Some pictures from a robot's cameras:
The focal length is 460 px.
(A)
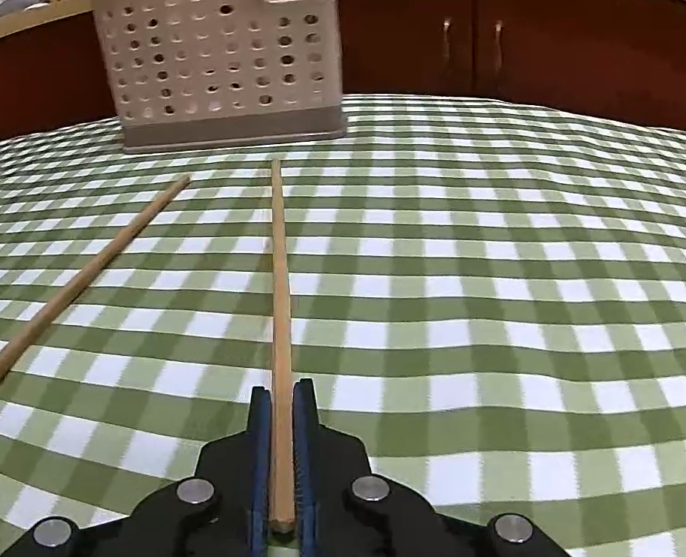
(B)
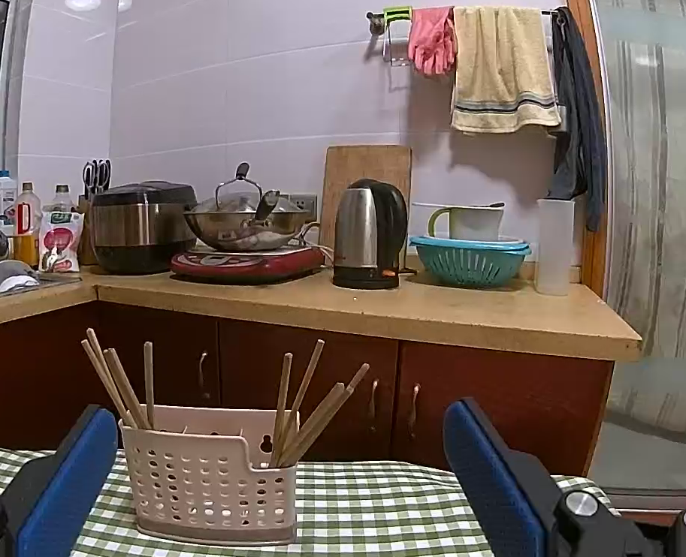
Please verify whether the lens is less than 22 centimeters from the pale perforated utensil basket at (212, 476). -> no
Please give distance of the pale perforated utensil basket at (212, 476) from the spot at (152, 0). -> approx. 185.7 centimeters
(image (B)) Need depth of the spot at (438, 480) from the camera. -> approx. 61.6 centimeters
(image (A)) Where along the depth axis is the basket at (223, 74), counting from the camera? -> approx. 30.3 centimeters
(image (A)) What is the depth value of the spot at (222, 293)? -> approx. 18.5 centimeters
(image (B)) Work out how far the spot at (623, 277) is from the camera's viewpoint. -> approx. 136.0 centimeters
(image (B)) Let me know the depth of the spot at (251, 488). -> approx. 43.8 centimeters
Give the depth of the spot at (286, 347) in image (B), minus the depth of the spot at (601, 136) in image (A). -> 51.1 centimeters
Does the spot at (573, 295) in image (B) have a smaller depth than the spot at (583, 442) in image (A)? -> no
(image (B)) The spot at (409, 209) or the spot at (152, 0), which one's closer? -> the spot at (409, 209)
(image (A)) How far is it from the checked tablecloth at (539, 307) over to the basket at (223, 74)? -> approx. 26.3 centimeters
